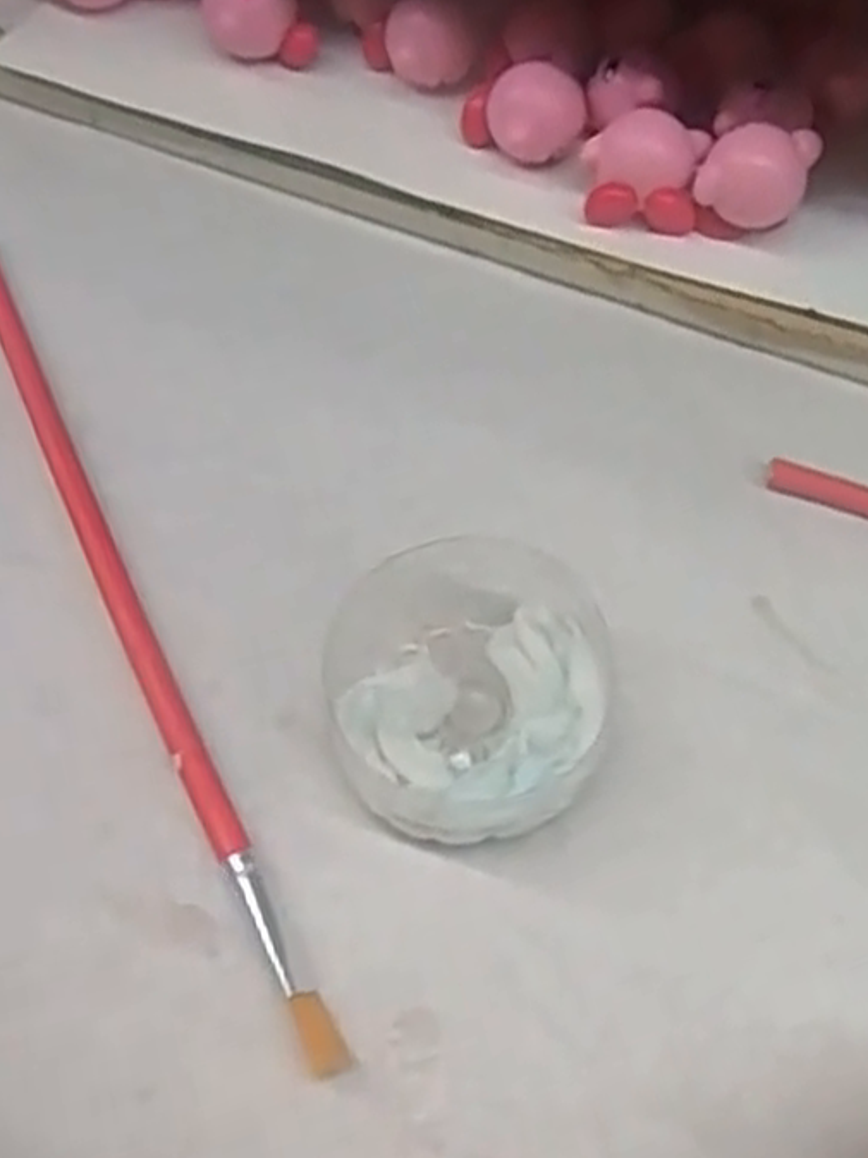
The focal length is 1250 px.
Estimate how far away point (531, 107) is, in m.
0.37
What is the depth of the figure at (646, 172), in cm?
37.1
